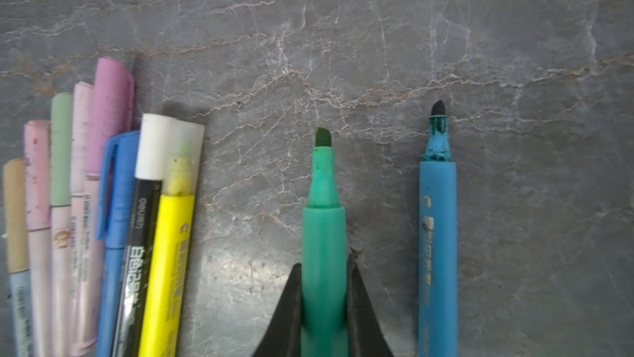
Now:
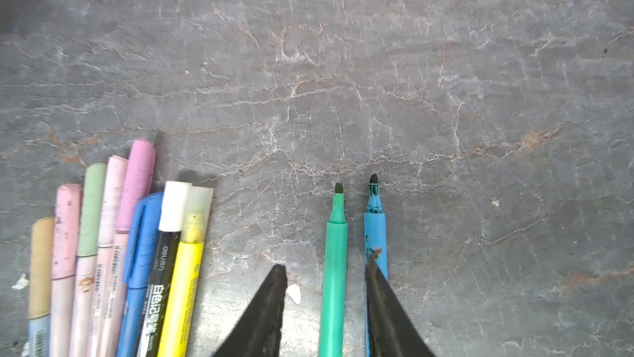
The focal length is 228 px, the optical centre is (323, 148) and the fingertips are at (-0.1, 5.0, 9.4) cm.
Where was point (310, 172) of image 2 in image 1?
[336, 103]
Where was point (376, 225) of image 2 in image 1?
[442, 179]
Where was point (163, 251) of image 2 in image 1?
[140, 204]
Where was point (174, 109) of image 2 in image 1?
[154, 21]
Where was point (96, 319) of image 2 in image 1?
[74, 280]
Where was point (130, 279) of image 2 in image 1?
[106, 237]
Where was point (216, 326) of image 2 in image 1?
[214, 301]
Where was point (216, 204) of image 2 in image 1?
[209, 147]
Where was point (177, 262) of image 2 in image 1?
[159, 220]
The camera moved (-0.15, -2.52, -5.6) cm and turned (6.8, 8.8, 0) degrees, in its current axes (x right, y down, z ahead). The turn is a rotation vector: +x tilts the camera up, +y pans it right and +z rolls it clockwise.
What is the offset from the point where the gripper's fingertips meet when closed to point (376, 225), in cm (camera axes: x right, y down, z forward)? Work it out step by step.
Match in image 1: (442, 179)
Lens distortion: small
With the camera's turn undone = (442, 179) rotated by (-6.8, -8.8, 0) degrees = (403, 204)
Disparity in x = 403 − 376 = 27 px
Pixels from centre = 403 − 323 = 80 px
Depth = (focal length × move right − pixels from centre × move ahead) / disparity = (228 × (-0.15) − 80 × (-5.6)) / 27 = (-34.2 − (-448)) / 27 = 413.8 / 27 = 15.3 cm
Right of the camera ≈ 3.6 cm
Down from the camera ≈ 4.8 cm
From the fingertips = (right, down, depth) − fingertips = (3.6, 4.8, 15.3) − (-0.1, 5.0, 9.4) = (3.7, -0.2, 5.9) cm
Would closing now pinch that exact spot? no
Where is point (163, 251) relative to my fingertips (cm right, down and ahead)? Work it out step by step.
Match in image 1: (140, 204)
Lens distortion: small
With the camera's turn undone = (140, 204) rotated by (-6.8, -8.8, 0) degrees = (64, 245)
Disparity in x = 64 − 163 = -99 px
Pixels from centre = 64 − 323 = -259 px
Depth = (focal length × move right − pixels from centre × move ahead) / disparity = (228 × (-0.15) − (-259) × (-5.6)) / (-99) = (-34.2 − 1450.4) / (-99) = -1484.6 / (-99) = 15.0 cm
Right of the camera ≈ -10.6 cm
Down from the camera ≈ 6.3 cm
From the fingertips = (right, down, depth) − fingertips = (-10.6, 6.3, 15.0) − (-0.1, 5.0, 9.4) = (-10.5, 1.3, 5.6) cm
Would closing now pinch that exact spot? no
